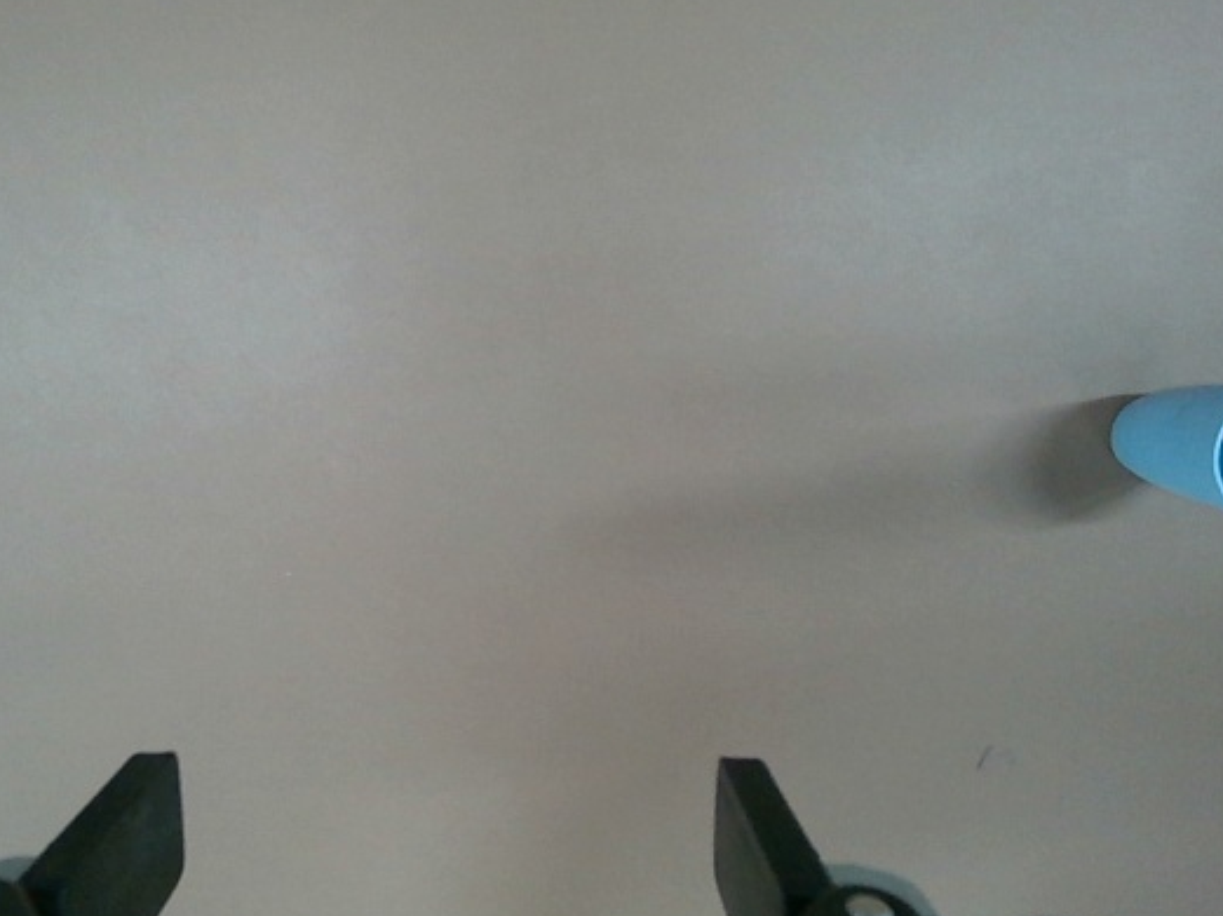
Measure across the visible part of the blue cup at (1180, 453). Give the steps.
True size ~ 6.5 cm
Endpoints: (1180, 388), (1180, 494)
Size in the image = 494 - 388 = 106 px
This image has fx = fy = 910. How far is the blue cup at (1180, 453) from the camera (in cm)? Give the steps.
Distance = focal length * true size / size in the image = 910 * 6.5 / 106 = 55.8 cm
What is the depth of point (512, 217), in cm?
57.1
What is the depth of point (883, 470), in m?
0.60
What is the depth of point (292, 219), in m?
0.57
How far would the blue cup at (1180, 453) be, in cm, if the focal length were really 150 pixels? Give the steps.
Distance = focal length * true size / size in the image = 150 * 6.5 / 106 = 9.2 cm
